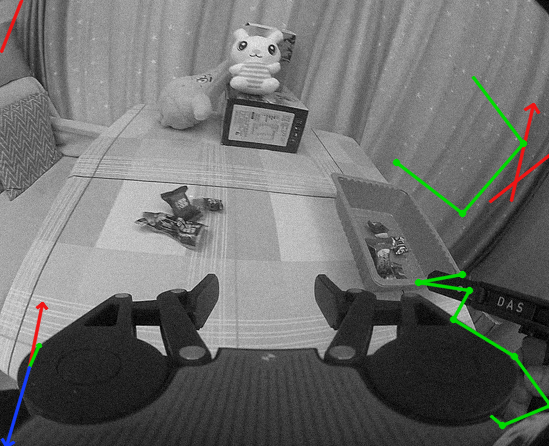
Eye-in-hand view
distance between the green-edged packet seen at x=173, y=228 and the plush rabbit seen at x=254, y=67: 0.424 meters
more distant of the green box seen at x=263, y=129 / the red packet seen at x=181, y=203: the green box
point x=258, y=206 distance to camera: 0.480 meters
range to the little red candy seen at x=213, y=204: 0.431 meters
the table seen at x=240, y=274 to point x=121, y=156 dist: 0.387 meters
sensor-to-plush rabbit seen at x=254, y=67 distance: 0.538 meters
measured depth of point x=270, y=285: 0.359 meters
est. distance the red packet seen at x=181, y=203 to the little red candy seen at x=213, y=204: 0.057 meters
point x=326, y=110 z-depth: 0.927 meters
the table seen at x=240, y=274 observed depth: 0.361 meters
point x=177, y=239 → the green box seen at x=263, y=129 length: 0.365 meters
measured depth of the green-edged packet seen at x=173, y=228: 0.371 meters
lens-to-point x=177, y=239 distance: 0.379 meters
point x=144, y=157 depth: 0.512 meters
